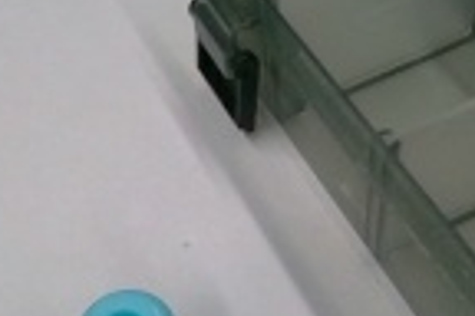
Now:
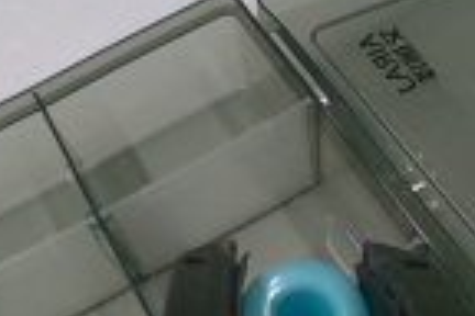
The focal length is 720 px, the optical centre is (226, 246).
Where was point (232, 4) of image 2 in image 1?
out of view
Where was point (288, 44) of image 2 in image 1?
out of view
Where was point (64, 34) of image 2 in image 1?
out of view
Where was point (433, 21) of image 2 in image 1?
out of view
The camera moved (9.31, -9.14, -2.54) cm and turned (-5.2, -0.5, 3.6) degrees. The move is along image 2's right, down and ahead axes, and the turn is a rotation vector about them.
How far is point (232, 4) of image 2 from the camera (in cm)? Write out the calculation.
In image 1: out of view, so can't triangulate
Depth by eye: about 21.0 cm
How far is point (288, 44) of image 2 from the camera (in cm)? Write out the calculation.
In image 1: out of view, so can't triangulate
Depth by eye: about 20.9 cm
